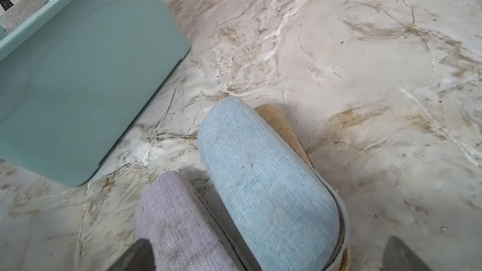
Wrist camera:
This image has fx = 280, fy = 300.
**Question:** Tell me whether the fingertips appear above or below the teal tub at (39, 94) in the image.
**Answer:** below

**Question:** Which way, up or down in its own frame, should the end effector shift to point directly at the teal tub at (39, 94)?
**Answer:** down

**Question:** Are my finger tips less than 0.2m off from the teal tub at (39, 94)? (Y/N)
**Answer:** N

